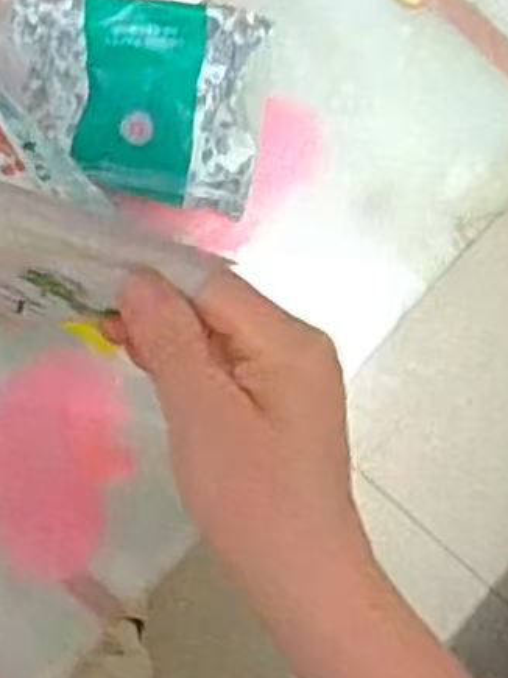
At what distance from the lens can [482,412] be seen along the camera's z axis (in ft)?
3.64

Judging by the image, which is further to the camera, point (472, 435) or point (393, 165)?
point (472, 435)

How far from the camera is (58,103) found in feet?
1.75

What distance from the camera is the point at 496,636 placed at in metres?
1.09

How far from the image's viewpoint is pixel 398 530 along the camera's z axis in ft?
3.64

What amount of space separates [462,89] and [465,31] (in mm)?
34

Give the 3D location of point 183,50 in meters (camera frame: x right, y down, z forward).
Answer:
(-0.036, -0.145, 0.533)

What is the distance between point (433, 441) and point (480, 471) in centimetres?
5.5

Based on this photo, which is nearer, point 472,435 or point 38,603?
point 38,603

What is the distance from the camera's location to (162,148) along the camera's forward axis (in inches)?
21.50

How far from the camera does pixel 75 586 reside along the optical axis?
2.062 ft

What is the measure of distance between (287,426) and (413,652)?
8.0 cm

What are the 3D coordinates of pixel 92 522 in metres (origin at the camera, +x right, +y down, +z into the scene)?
(-0.096, 0.109, 0.627)

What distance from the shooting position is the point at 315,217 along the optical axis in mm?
624

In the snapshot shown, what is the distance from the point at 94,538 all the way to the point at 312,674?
0.32 metres

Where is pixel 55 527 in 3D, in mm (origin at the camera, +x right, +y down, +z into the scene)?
(-118, 112, 626)

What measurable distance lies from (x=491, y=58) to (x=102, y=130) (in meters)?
0.24

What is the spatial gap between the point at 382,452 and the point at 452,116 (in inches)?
21.37

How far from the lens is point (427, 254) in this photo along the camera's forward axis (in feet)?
2.07

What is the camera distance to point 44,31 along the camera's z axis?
52.7 centimetres

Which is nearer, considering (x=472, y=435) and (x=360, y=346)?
(x=360, y=346)
